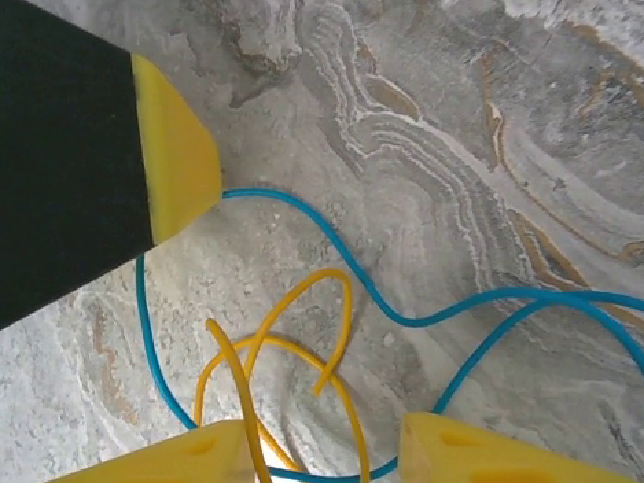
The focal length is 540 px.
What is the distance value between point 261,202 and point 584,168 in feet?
0.245

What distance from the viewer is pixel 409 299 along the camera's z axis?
12.2cm

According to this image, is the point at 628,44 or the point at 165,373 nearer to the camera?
the point at 628,44

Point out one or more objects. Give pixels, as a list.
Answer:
- thin blue cable [525,297]
- short orange cable [327,271]

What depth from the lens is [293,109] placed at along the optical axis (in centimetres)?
13.6

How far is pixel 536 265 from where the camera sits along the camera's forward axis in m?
0.114

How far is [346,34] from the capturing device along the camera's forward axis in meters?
0.133

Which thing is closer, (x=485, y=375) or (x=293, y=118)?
(x=485, y=375)

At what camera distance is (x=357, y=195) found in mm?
128

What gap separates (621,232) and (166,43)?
0.126m

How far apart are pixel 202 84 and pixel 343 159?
1.86 inches

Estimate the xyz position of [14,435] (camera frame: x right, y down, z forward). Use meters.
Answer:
(-0.090, 0.057, 0.156)

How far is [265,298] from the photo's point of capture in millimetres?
134

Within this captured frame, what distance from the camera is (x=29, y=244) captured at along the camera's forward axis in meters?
0.080

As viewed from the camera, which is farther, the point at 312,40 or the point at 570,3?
the point at 312,40

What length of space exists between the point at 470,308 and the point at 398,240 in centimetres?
2.2

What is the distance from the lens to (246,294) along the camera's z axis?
135mm

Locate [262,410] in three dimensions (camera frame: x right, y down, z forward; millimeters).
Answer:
(-14, 41, 131)
